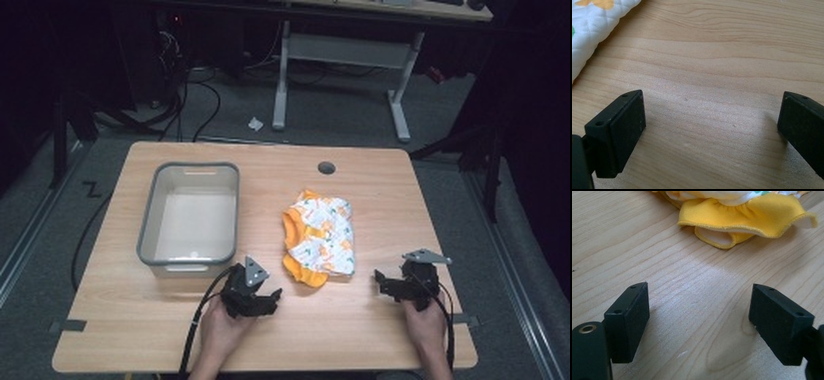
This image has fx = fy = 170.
How far does the yellow ruffle at <748, 221> lie from the point of view of this shot?
a: 0.077 m
b: 0.125 m
-> b
For this image, is point <618, 357> less than 0.04 m away from the camera?
a: No
b: Yes
-> a
So how far is point <604, 360> from the yellow ruffle at <748, 221>?
a: 0.203 m
b: 0.120 m
-> b
In terms of depth, which comes first from the camera: point <603, 255> or point <651, 357>?
a: point <603, 255>
b: point <651, 357>
-> b
Could you estimate how far point <685, 331> is from the camera?
a: 0.385 m
b: 0.052 m
c: 0.198 m
d: 0.102 m
-> d
How far into the scene is point <604, 360>, counting from the camera?
a: 0.047 m
b: 0.194 m
c: 0.096 m
-> a
